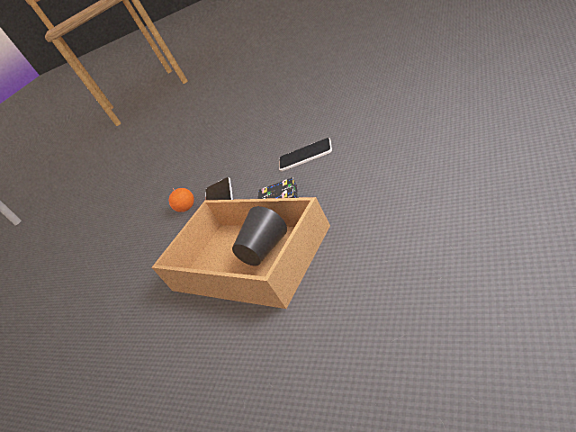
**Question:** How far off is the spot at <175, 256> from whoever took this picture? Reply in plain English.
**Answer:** 92.9 cm or so.

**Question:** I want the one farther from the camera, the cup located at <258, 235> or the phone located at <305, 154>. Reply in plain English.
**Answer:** The phone.

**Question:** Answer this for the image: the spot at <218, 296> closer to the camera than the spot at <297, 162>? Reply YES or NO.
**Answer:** YES

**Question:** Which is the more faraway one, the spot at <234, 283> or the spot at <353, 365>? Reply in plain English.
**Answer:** The spot at <234, 283> is the more distant one.

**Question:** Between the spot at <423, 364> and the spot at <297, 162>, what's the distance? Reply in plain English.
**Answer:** approx 62.8 cm

